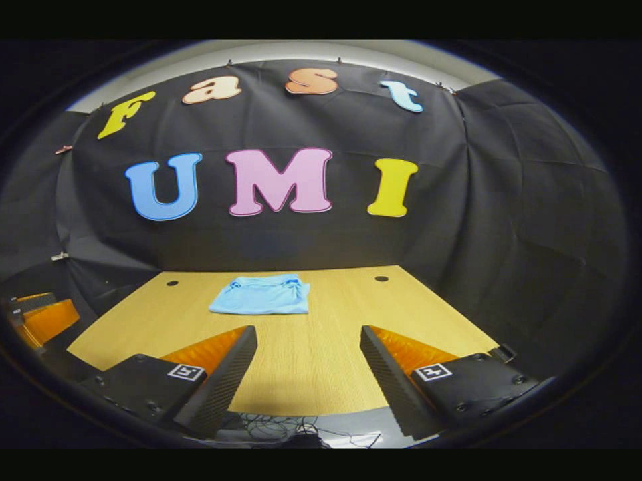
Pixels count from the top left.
please estimate depth for the spot at pixel (448, 329)
A) 13.0cm B) 2.9cm C) 27.6cm D) 6.1cm
C
How far is the spot at pixel (384, 244) from me, looking through this camera?
A) 80.6cm B) 128.7cm C) 50.4cm D) 31.6cm
C
Which is the more faraway one, the spot at pixel (299, 401) or the spot at pixel (317, 165)?
A) the spot at pixel (317, 165) B) the spot at pixel (299, 401)
A
Do you think the spot at pixel (188, 276) or the spot at pixel (150, 202) is closer to the camera?
A) the spot at pixel (188, 276) B) the spot at pixel (150, 202)
B
